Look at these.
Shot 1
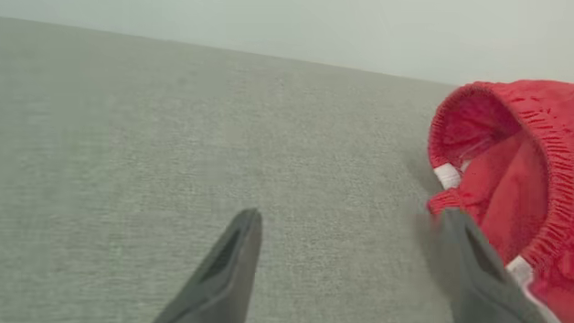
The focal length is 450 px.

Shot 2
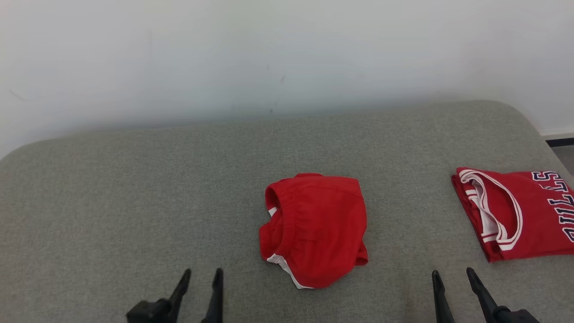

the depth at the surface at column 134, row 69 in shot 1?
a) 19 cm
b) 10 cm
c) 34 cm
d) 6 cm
c
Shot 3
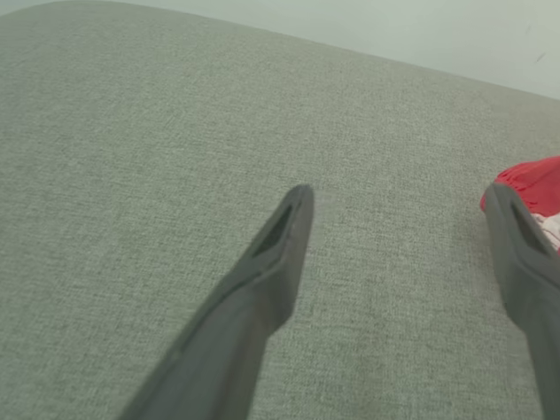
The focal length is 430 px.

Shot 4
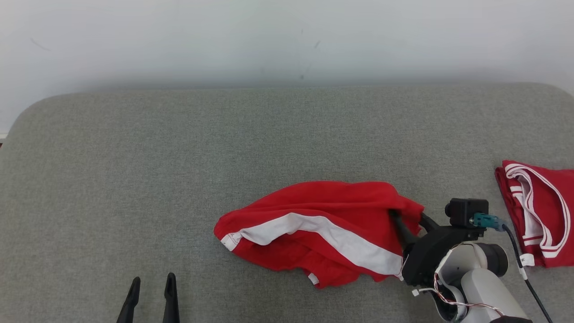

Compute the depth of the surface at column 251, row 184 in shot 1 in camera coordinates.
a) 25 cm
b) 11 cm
a
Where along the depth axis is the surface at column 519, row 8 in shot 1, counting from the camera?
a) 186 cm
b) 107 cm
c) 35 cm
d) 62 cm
d
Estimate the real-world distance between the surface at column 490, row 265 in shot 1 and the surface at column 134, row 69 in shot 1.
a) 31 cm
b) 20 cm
a
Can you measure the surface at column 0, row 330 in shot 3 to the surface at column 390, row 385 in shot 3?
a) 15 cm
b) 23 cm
a
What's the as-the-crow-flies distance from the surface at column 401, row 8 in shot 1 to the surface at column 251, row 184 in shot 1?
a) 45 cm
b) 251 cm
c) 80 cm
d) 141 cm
a
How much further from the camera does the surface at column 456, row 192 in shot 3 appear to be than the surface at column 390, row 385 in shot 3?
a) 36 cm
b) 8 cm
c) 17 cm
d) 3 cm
b
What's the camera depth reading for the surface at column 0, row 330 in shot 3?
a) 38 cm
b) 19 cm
b
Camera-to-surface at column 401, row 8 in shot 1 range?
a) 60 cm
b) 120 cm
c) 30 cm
a
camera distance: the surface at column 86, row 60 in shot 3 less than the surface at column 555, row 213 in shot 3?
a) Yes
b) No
b
